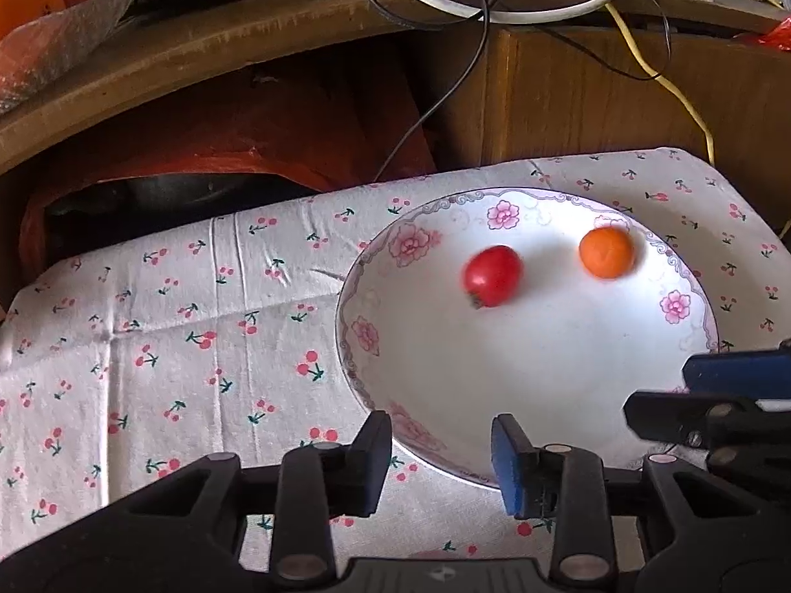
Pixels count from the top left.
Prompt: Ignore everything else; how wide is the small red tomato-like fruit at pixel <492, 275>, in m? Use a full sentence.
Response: The width across the small red tomato-like fruit at pixel <492, 275> works out to 0.034 m.

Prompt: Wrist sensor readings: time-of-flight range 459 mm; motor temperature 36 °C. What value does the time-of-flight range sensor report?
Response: 459 mm

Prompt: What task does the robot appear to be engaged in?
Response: The gripper appears to be preparing to pick up small fruits from a plate.

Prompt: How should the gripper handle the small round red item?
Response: Gently, to avoid crushing it

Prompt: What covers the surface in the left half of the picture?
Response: A white cloth with a cherry pattern

